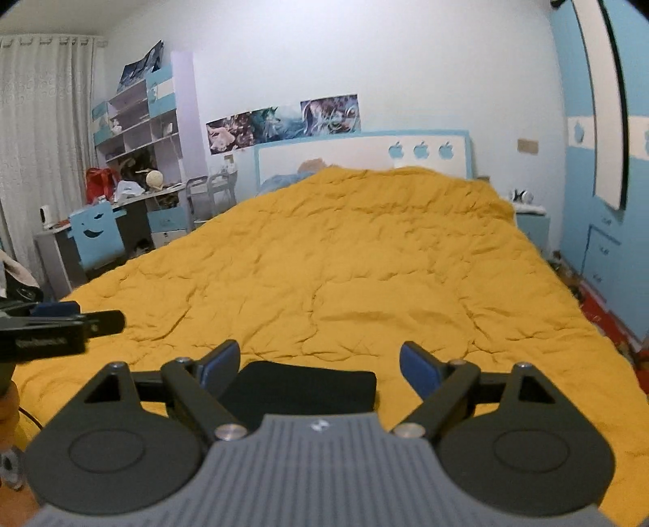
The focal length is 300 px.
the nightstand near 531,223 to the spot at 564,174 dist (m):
0.67
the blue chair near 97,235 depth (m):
1.68
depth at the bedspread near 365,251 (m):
1.01
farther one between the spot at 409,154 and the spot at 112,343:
spot at 409,154
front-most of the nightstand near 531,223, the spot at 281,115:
nightstand near 531,223
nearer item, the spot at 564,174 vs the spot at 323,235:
spot at 323,235
